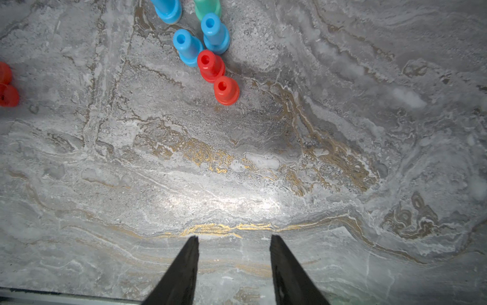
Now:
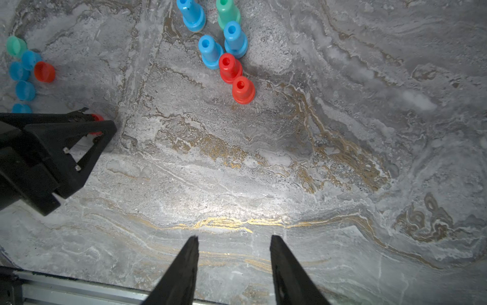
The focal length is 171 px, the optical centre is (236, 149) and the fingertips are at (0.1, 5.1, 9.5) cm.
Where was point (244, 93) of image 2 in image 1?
[227, 94]
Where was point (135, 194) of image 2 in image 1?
[115, 204]
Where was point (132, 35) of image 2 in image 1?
[98, 27]
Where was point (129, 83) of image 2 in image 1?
[100, 83]
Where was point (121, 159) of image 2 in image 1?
[97, 167]
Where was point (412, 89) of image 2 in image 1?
[403, 85]
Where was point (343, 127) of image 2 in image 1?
[332, 128]
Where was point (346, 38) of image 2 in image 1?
[336, 31]
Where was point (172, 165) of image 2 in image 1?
[153, 172]
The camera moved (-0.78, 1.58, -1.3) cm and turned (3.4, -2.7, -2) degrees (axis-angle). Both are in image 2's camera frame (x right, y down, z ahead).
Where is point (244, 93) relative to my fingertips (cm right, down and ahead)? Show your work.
Match in image 1: (227, 94)
Lens distortion: small
With the camera's turn undone = (227, 94) rotated by (-3.4, 2.7, 2) degrees = (237, 105)
Parallax in y = 105 - 93 = 12 px
Pixels from centre = 105 - 149 = -44 px
Depth = (focal length × move down - pixels from centre × move ahead) / parallax = (171 × 1.58 - (-44) × (-1.3)) / 12 = (270.18 - 57.2) / 12 = 212.98 / 12 = 17.7 cm
Right of the camera ≈ 0.9 cm
Down from the camera ≈ -5.4 cm
From the fingertips = (right, down, depth) - fingertips = (0.9, -5.4, 17.7) - (0.1, 5.1, 9.5) = (0.8, -10.5, 8.2) cm
Between the fingers? no
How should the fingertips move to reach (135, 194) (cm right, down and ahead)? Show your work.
Match in image 1: (115, 204)
Lens distortion: small
With the camera's turn undone = (115, 204) rotated by (-3.4, 2.7, 2) degrees = (122, 209)
Parallax in y = 209 - 194 = 15 px
Pixels from centre = 209 - 149 = 60 px
Depth = (focal length × move down - pixels from centre × move ahead) / parallax = (171 × 1.58 - 60 × (-1.3)) / 15 = (270.18 - (-78)) / 15 = 348.18 / 15 = 23.2 cm
Right of the camera ≈ -13.7 cm
Down from the camera ≈ 5.8 cm
From the fingertips = (right, down, depth) - fingertips = (-13.7, 5.8, 23.2) - (0.1, 5.1, 9.5) = (-13.8, 0.7, 13.7) cm
Between the fingers? no
